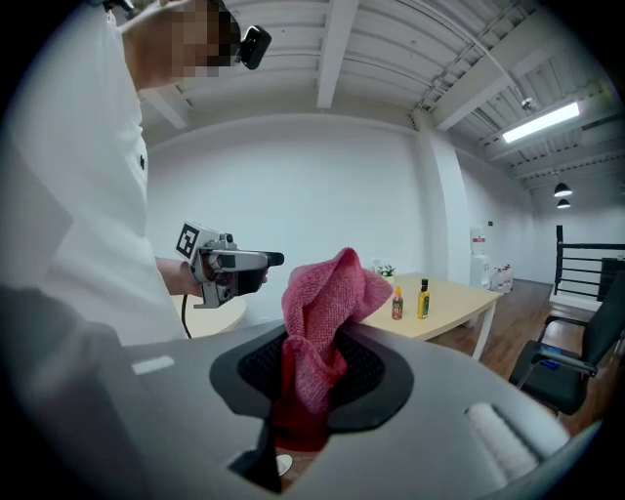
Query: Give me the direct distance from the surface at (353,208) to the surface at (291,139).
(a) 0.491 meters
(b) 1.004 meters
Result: (b) 1.004 meters
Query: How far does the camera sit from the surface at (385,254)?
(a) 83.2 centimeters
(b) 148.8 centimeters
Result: (b) 148.8 centimeters
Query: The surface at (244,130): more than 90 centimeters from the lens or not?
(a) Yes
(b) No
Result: (a) Yes
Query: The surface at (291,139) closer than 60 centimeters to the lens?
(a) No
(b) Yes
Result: (a) No
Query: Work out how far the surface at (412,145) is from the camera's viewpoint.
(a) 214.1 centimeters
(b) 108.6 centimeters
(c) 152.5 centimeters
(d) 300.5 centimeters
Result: (c) 152.5 centimeters
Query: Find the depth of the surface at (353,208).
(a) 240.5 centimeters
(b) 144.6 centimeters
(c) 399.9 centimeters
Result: (b) 144.6 centimeters
